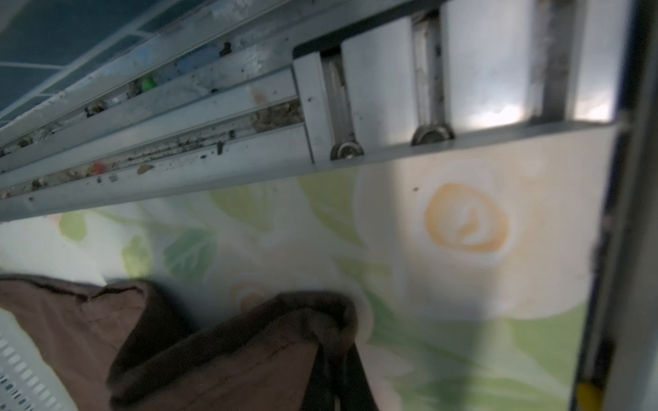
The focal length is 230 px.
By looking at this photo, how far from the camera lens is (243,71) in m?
0.121

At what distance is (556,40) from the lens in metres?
0.060

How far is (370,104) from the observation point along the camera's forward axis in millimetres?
78

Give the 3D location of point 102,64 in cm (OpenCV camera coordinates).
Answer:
(-14.6, -8.8, 14.7)

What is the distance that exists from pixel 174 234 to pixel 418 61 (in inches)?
4.93

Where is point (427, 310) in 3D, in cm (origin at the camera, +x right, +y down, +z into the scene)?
(3.2, 3.2, 8.0)

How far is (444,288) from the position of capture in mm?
75

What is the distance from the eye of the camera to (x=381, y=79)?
75 millimetres

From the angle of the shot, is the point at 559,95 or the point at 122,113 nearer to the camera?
the point at 559,95

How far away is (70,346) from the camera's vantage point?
0.648 feet

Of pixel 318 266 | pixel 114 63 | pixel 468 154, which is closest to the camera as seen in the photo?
pixel 468 154

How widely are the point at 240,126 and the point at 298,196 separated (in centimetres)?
4.7

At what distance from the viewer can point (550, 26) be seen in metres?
0.060

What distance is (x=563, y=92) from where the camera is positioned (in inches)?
2.42

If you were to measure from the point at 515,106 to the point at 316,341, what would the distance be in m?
0.101

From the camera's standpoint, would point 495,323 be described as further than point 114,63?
No

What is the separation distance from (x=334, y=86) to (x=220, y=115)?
55 mm
